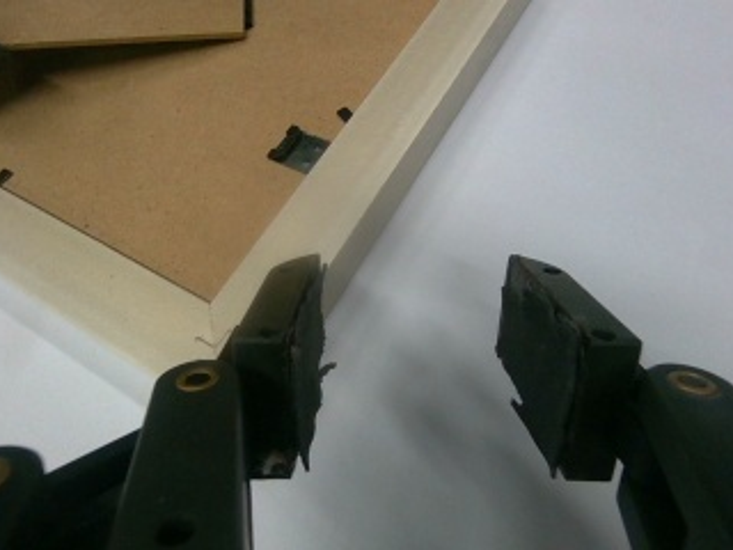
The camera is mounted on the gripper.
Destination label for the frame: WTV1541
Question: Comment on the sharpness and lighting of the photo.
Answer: Slightly soft and grainy, with dim, diffuse light

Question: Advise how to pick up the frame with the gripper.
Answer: Grip one of the straight wooden sides firmly, avoiding the thin brown board and the small dark fittings.

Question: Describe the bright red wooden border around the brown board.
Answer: The wooden border isn't red; it is a pale cream colour with a mitred corner.

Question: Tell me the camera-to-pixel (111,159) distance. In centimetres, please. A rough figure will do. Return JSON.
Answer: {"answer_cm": 17}

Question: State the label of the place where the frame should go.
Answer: WTV1541

